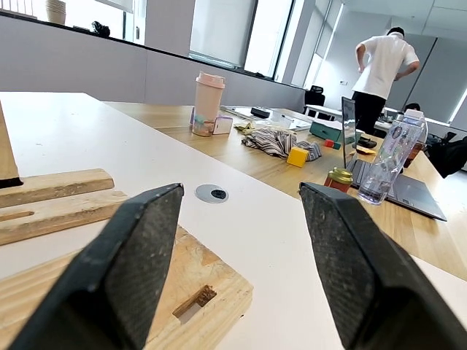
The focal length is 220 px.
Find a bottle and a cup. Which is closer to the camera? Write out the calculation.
Bottle: pixel (390, 162), depth ≈ 50.7 cm
Cup: pixel (206, 105), depth ≈ 68.2 cm
Compare the depths: 50.7 < 68.2
Answer: bottle
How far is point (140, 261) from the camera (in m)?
0.065
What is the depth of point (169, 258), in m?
0.088
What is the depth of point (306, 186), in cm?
9.7
